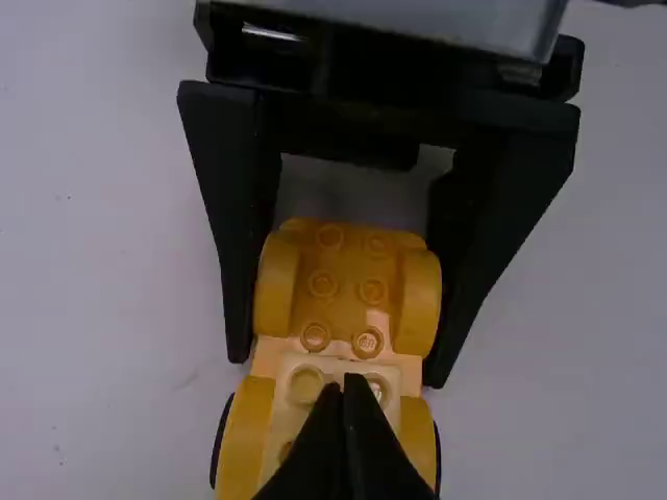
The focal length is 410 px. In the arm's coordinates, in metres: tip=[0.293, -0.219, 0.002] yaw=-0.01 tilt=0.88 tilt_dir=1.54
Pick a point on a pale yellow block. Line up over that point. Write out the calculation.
Pale yellow block: pixel (306, 385)
Where the gripper would land: (342, 411)
Gap right in the picture ≈ -0.009 m
Gap up in the picture ≈ 0.005 m
Picture right, in the arm's axes = (cos(yaw), sin(yaw)) = (cos(-0.01), sin(-0.01)) = (1.000, -0.010)
Picture up, in the arm's axes = (-sin(yaw), cos(yaw)) = (0.010, 1.000)
Move = gap right * picture right + gap up * picture up = -0.009 * (1.000, -0.010) + 0.005 * (0.010, 1.000) = (-0.009, 0.005) m
Target = tip + move = (0.293, -0.219) + (-0.009, 0.005) = (0.284, -0.214) m
Distance to move = sqrt((-0.009)^2 + 0.005^2) = 0.010 m
Lined up before the move (within 0.02 m)? 0.010 < 0.02, so yes
